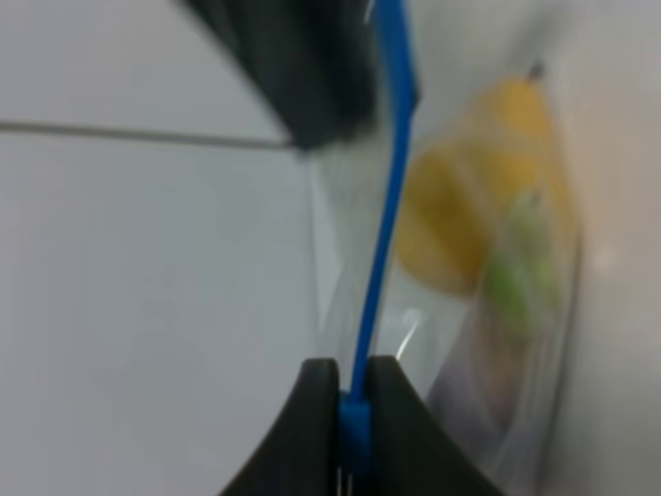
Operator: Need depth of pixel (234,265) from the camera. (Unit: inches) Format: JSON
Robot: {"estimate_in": 19.7}
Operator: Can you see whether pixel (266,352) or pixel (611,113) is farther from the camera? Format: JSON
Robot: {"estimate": "pixel (266,352)"}
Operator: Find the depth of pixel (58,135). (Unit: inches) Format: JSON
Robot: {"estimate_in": 18.3}
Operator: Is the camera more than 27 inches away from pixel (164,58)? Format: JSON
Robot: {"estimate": false}
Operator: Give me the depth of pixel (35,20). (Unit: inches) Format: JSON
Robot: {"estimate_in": 18.5}
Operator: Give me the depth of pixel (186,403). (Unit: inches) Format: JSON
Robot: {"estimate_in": 18.4}
